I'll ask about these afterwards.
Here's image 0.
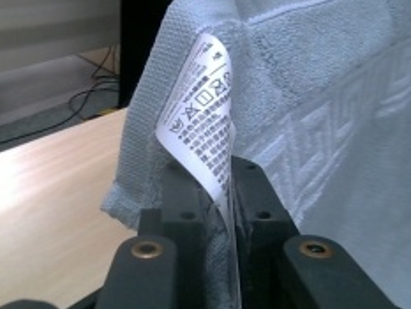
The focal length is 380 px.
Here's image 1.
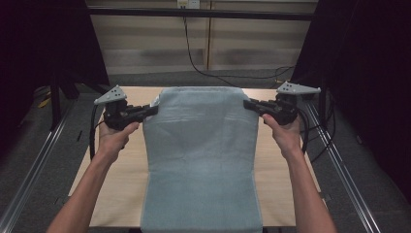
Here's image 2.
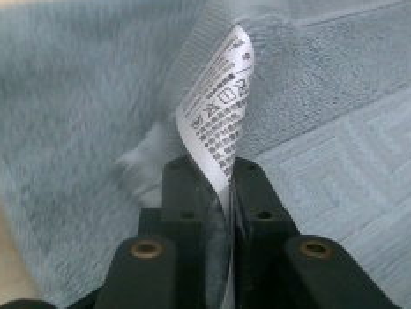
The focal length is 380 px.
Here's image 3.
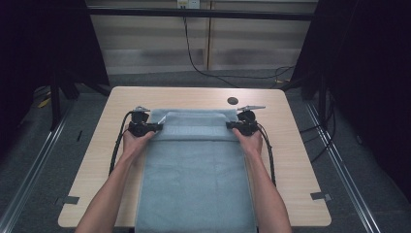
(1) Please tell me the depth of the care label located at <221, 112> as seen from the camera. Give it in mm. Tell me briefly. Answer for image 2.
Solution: Roughly 99mm from the viewpoint.
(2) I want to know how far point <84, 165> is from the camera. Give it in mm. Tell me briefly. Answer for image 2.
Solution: I'd say 108mm.
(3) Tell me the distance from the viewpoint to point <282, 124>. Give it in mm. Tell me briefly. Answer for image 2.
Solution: Point <282, 124> sits about 155mm away.
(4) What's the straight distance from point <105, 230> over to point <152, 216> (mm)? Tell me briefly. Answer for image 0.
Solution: The distance is about 315mm.
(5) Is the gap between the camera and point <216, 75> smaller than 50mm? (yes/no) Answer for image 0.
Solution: No.
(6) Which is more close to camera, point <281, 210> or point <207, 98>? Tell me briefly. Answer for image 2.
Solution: I'd say point <281, 210>.
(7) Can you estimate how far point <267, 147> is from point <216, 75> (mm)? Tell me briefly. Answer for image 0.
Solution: About 63mm.
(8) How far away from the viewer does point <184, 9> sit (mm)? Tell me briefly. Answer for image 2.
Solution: 162mm.
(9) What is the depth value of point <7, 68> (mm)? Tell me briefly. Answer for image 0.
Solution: Its depth is about 1524mm.
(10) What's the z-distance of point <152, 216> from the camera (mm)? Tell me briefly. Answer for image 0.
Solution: Roughly 88mm.
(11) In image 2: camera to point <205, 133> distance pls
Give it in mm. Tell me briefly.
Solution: The depth is 99mm.
